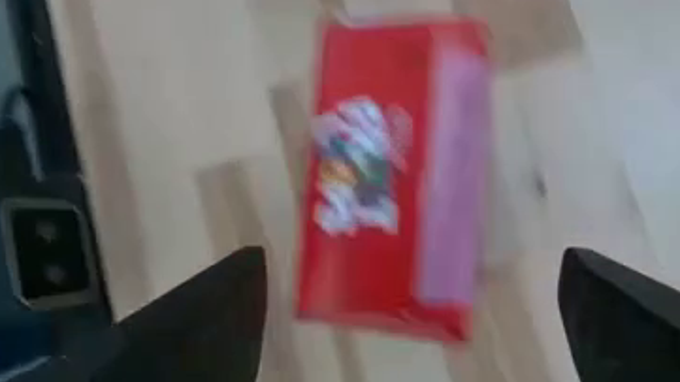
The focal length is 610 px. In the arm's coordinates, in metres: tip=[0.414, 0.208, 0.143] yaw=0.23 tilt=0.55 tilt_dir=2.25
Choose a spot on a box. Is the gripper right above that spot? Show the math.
Box: pixel (390, 177)
Where the gripper would land: (429, 270)
Offset right in the picture: about -0.008 m
Offset up in the picture: about 0.019 m
Picture right, in the arm's axes = (cos(yaw), sin(yaw)) = (cos(0.23), sin(0.23)) = (0.974, 0.228)
Picture up, in the arm's axes = (-sin(yaw), cos(yaw)) = (-0.228, 0.974)
Move = offset right * picture right + offset up * picture up = -0.008 * (0.974, 0.228) + 0.019 * (-0.228, 0.974) = (-0.012, 0.017) m
Target = tip + move = (0.414, 0.208) + (-0.012, 0.017) = (0.402, 0.225) m
Length of the move = sqrt((-0.012)^2 + 0.017^2) = 0.021 m
Lined up (within 0.02 m)? 0.021 >= 0.02, so no
